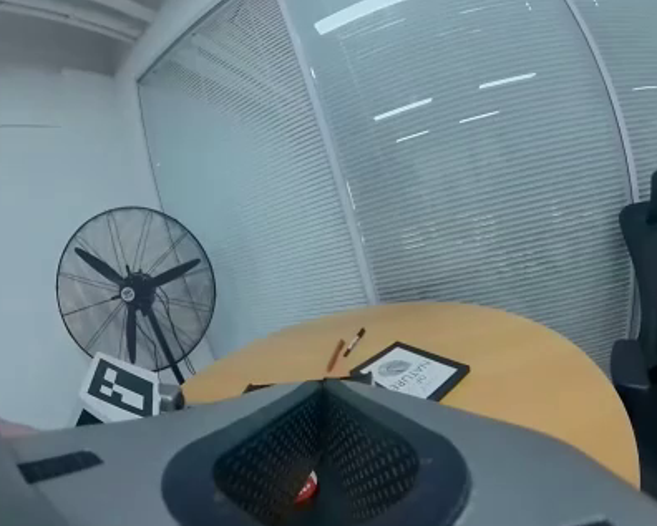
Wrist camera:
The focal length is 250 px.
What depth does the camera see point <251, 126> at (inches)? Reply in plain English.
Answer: Along the camera's viewing axis, point <251, 126> is 39.0 in out.
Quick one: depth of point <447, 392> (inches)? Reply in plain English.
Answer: Relative to the camera, point <447, 392> sits at a depth of 15.6 in.
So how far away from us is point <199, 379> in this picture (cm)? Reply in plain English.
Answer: Point <199, 379> lies at roughly 68.9 cm from the camera.
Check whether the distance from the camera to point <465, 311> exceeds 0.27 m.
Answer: Yes
